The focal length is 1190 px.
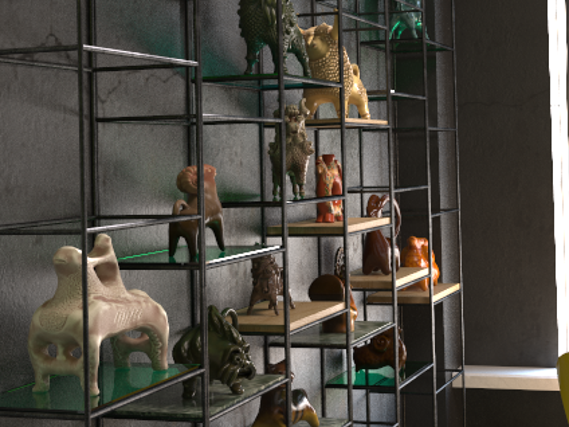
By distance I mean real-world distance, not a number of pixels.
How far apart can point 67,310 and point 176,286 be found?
0.80m

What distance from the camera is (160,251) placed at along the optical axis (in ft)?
9.91

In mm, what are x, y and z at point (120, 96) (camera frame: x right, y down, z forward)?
(-393, -282, 2857)

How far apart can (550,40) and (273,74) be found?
7.87 feet

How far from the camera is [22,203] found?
2.48 metres

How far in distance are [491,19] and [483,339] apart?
1422mm

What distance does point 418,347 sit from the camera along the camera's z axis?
16.7 ft

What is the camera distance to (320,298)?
3.77 meters

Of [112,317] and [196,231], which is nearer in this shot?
[112,317]

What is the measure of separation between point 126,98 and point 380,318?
86.4 inches

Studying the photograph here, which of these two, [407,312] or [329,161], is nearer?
[329,161]

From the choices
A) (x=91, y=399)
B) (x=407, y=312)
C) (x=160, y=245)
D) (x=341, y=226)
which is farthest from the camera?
(x=407, y=312)

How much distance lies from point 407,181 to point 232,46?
1.78 metres

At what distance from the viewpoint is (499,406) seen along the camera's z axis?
5282 mm

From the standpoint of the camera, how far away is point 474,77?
206 inches

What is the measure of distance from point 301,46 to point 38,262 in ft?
3.87

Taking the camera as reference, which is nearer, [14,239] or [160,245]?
[14,239]

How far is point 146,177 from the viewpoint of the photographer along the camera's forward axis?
9.79 feet

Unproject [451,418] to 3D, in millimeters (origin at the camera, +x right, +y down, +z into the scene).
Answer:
(720, 876, 5150)

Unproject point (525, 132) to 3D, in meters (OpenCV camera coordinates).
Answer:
(1.06, -0.36, 5.17)

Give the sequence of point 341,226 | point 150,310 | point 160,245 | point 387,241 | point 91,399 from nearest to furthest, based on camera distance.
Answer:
1. point 91,399
2. point 150,310
3. point 160,245
4. point 341,226
5. point 387,241

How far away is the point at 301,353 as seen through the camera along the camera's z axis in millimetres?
3981

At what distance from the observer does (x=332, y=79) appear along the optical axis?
12.1 feet
